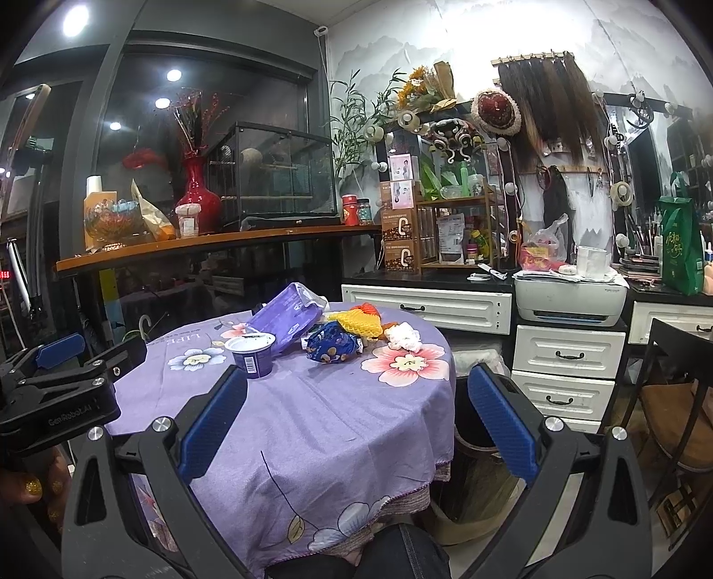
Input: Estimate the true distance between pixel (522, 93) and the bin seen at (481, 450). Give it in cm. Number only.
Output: 135
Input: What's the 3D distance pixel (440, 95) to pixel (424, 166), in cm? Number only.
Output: 46
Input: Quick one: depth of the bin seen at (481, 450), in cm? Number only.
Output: 38
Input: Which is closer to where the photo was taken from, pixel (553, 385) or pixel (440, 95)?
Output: pixel (553, 385)
